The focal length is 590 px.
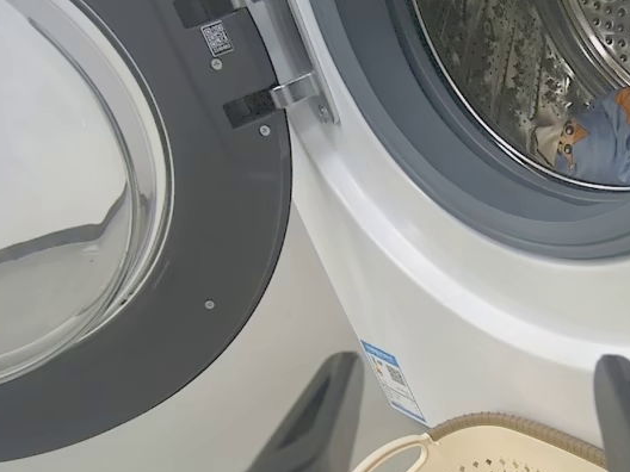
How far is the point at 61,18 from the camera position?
438mm

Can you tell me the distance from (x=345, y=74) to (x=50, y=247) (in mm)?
246

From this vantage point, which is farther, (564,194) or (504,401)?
(504,401)

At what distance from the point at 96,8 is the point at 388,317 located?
0.339 m

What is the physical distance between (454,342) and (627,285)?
19.5cm

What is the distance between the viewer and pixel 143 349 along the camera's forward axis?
1.692ft

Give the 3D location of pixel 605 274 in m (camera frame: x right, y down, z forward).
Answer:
(0.182, 0.022, 0.346)

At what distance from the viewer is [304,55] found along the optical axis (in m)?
0.494

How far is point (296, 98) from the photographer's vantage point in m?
0.503

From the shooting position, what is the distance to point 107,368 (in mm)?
512

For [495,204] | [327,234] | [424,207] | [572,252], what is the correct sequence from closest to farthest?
[572,252], [495,204], [424,207], [327,234]

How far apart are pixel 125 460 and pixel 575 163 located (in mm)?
701

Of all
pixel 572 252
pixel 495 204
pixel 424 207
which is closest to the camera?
pixel 572 252

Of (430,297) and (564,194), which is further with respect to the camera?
(430,297)

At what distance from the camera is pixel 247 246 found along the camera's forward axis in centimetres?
51.9

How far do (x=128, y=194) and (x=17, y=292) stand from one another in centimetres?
10.4

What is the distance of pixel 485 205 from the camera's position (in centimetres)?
41.6

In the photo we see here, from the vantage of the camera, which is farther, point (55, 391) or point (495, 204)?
point (55, 391)

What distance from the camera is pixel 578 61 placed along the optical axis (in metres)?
0.607

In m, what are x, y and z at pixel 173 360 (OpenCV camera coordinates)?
(-0.119, 0.106, 0.526)

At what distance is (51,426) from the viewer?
0.513m

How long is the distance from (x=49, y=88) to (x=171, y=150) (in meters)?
0.083

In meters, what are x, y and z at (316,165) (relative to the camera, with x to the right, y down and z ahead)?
(0.002, -0.062, 0.546)
